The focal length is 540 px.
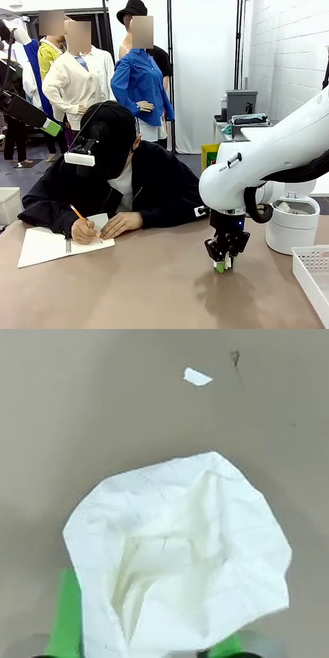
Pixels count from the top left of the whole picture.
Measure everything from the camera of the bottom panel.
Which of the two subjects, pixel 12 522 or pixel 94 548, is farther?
pixel 12 522

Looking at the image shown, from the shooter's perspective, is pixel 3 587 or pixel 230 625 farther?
pixel 3 587

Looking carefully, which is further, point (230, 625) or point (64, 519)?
point (64, 519)

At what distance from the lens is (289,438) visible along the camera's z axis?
0.14 metres

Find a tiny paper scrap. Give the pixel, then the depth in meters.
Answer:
(199, 375), 0.129 meters

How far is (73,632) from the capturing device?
0.12 metres

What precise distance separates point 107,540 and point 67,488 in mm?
30

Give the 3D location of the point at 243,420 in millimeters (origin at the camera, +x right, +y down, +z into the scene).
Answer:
(20, -18, 134)

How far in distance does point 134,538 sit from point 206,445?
31 millimetres

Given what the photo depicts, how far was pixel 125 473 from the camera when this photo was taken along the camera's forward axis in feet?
0.46

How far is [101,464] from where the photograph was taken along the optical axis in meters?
0.14

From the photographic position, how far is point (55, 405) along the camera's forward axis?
13.5 cm

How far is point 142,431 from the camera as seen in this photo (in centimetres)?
13.7

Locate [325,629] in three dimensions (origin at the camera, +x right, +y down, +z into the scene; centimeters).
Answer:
(5.2, 4.5, 16.8)

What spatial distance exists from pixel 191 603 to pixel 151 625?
0.01 meters

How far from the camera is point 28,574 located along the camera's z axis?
0.538ft

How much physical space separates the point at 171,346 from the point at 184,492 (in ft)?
0.12

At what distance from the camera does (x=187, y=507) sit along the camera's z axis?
12.8 centimetres
